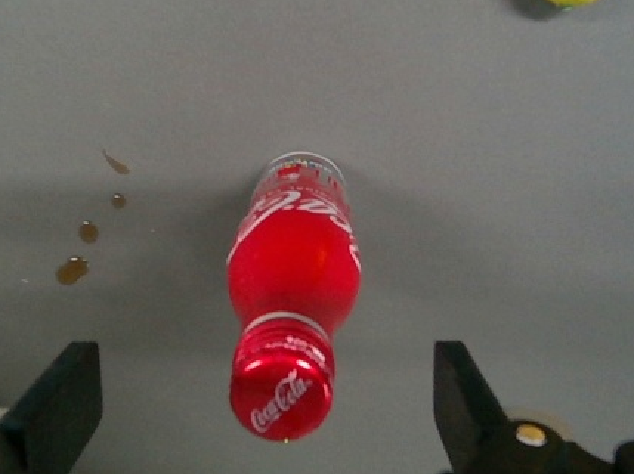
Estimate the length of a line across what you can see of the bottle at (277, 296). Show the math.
Actual size: about 4.4 cm
Edges: (231, 296), (356, 296)
Apparent size = 356 - 231 = 125 px
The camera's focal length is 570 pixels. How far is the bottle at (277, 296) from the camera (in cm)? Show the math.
Depth = focal length * actual size / apparent size = 570 * 4.4 / 125 = 20.1 cm
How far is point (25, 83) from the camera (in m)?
0.315
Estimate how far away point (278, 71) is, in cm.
31.0
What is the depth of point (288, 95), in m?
0.313
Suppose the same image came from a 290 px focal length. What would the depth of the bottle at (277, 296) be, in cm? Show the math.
Depth = focal length * actual size / apparent size = 290 * 4.4 / 125 = 10.2 cm
